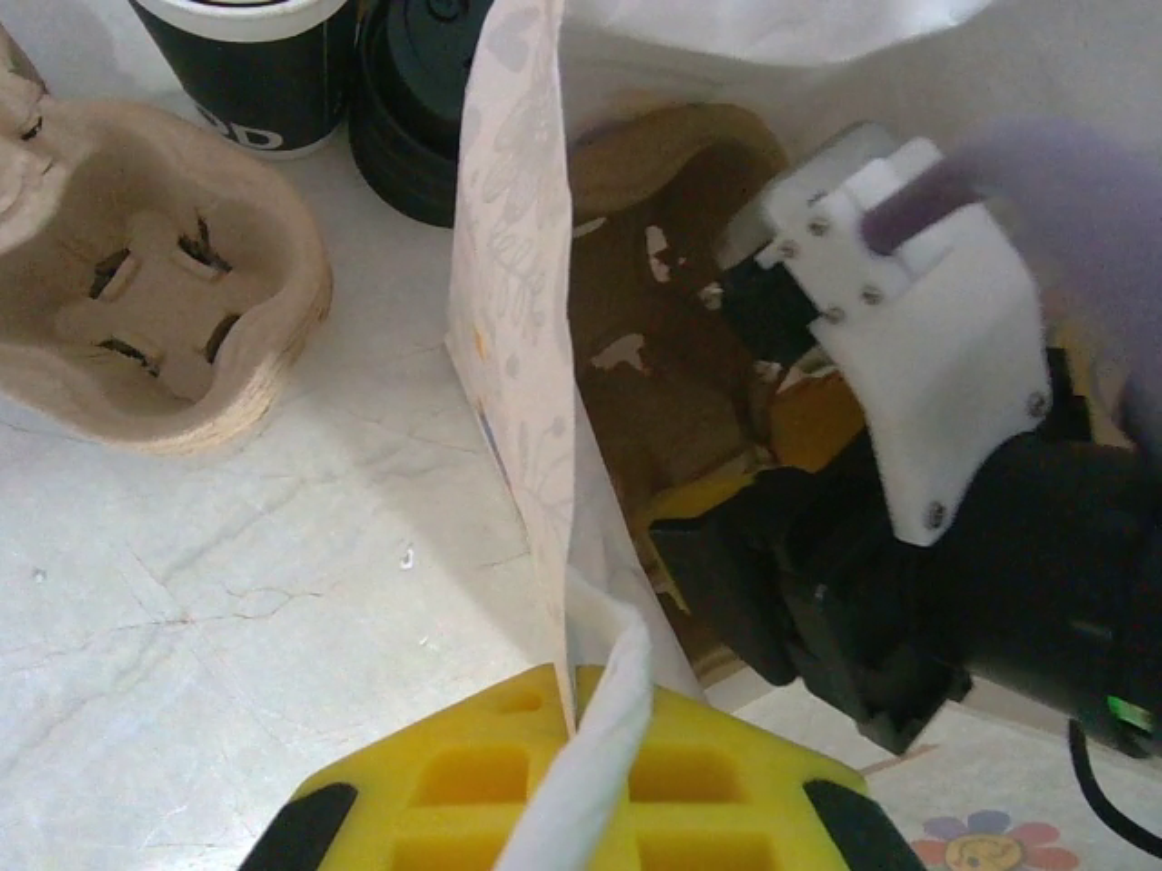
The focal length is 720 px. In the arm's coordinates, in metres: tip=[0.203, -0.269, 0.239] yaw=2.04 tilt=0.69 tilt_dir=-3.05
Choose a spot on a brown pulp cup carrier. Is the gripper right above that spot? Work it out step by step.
Brown pulp cup carrier: pixel (167, 271)
Spot straight below the gripper: (422, 609)
Gap right in the picture ≈ -0.103 m
Gap up in the picture ≈ 0.129 m
Picture right, in the arm's axes = (cos(yaw), sin(yaw)) = (cos(2.04), sin(2.04)) = (-0.452, 0.892)
Picture up, in the arm's axes = (-sin(yaw), cos(yaw)) = (-0.892, -0.452)
Move = gap right × picture right + gap up × picture up = -0.103 × (-0.452, 0.892) + 0.129 × (-0.892, -0.452) = (-0.069, -0.150) m
Goal = tip + move = (0.203, -0.269) + (-0.069, -0.150) = (0.134, -0.419) m
Distance to move = √((-0.069)² + (-0.150)²) = 0.165 m
Lined up (within 0.02 m)? 0.165 ≥ 0.02, so no
